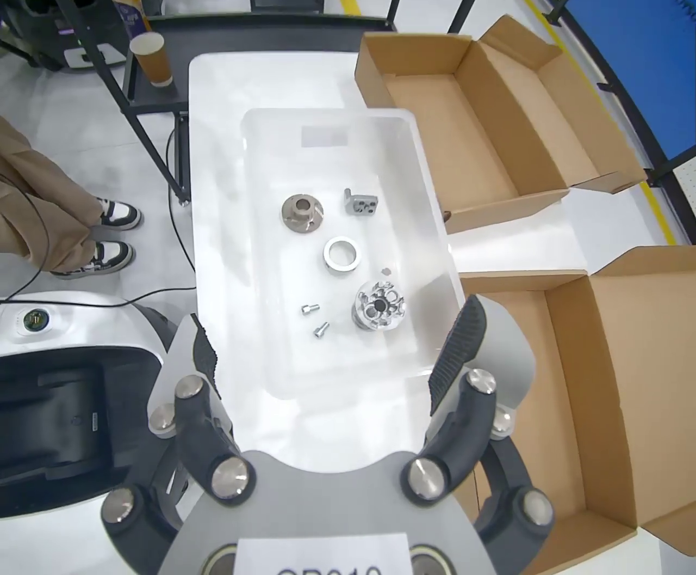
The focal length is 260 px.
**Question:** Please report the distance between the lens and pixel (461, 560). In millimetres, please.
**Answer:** 47 mm

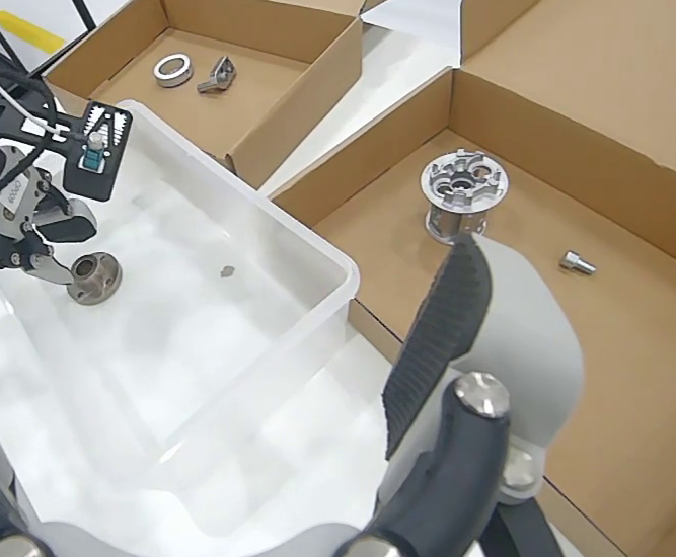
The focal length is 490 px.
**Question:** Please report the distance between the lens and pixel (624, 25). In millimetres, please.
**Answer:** 409 mm

